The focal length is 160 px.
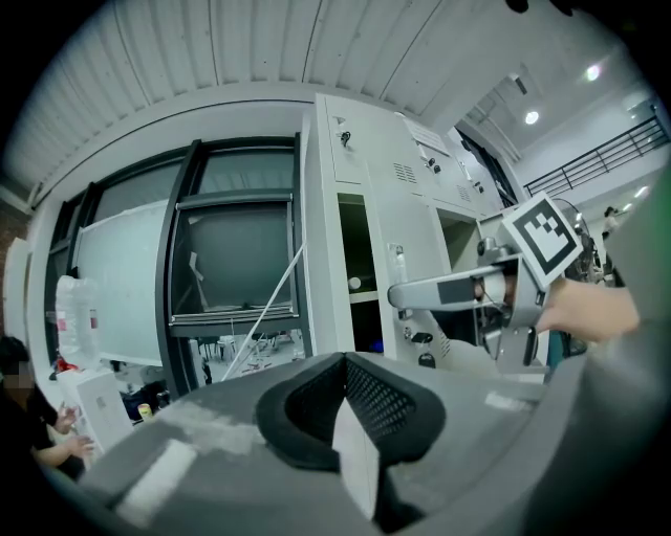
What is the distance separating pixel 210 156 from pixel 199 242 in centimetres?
89.1

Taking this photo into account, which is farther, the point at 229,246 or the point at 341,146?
the point at 229,246

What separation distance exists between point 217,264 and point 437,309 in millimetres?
1254

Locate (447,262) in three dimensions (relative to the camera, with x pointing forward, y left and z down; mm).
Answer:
(359, -274, -25)

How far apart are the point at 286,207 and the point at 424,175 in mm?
922

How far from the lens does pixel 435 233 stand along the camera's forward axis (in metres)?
0.366

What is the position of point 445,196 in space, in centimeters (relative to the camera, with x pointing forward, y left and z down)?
(41.7, -33.1, -23.9)

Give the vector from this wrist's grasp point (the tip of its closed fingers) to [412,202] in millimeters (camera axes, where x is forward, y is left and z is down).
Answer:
(238, -169, -223)

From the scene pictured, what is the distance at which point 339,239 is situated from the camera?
28.8 centimetres

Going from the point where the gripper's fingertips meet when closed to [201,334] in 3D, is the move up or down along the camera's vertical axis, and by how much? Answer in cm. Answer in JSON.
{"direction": "down", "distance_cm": 31.8}

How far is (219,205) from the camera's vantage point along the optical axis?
36.24 inches

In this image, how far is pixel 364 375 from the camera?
0.082 meters

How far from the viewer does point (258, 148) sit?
1122 millimetres

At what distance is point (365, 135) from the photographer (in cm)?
37.3

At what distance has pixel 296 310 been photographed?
0.909 metres

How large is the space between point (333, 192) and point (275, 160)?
1.313 metres

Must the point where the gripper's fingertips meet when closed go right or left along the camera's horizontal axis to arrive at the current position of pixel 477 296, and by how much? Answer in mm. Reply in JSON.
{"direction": "right", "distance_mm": 113}

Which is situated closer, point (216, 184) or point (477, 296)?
point (477, 296)

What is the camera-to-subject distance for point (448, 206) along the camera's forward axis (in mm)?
410

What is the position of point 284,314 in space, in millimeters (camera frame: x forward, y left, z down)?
(902, 330, 257)

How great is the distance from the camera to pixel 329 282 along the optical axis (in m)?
0.276

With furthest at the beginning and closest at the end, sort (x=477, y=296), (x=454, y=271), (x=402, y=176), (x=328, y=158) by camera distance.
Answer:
1. (x=454, y=271)
2. (x=402, y=176)
3. (x=328, y=158)
4. (x=477, y=296)

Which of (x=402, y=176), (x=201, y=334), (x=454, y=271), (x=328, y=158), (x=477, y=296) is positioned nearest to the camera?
(x=477, y=296)

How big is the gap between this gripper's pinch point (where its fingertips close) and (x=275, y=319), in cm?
89.1

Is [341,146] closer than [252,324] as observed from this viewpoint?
Yes

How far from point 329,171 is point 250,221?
92.6cm

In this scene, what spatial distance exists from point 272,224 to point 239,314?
63.2cm
